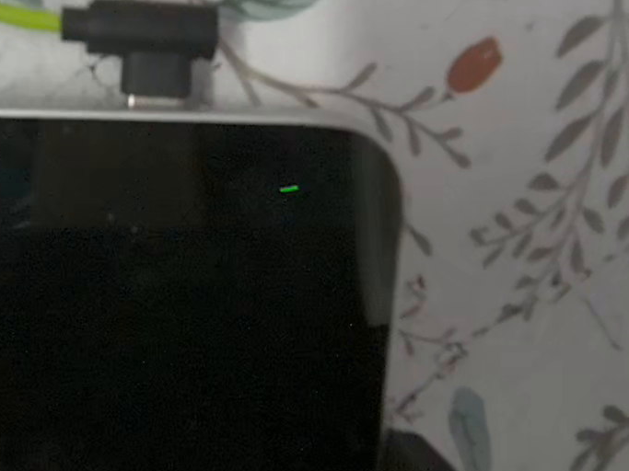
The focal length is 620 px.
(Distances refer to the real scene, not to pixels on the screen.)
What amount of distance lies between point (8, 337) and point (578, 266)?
95 mm

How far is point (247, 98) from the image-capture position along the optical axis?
93mm

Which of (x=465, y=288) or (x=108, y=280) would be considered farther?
(x=465, y=288)

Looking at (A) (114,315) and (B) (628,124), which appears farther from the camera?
(B) (628,124)

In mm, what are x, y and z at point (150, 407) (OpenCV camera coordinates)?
(-24, 23, 91)

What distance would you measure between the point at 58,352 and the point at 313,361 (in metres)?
0.04

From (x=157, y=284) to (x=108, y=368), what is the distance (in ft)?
0.04

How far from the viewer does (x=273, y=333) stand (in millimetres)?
94

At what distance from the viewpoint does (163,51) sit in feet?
0.27

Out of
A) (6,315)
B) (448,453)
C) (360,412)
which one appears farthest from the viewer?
(448,453)

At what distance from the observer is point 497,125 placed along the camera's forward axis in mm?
109

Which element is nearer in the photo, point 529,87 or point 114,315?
point 114,315

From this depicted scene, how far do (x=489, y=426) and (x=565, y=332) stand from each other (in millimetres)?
20

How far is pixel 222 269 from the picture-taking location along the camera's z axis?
8.9 cm

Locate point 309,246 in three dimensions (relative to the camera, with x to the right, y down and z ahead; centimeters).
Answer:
(-0.1, 0.1, 9.2)

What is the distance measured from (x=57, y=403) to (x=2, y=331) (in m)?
0.01

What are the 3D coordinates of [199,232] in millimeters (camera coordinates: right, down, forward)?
(-16, 0, 86)

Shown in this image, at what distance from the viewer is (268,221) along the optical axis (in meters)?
0.09

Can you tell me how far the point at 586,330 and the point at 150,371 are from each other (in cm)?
7.8

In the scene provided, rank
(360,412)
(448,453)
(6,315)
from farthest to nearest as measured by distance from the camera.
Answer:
(448,453), (360,412), (6,315)

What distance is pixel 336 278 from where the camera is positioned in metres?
0.10

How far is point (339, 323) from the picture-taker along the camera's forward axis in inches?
3.84

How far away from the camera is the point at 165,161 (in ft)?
0.27
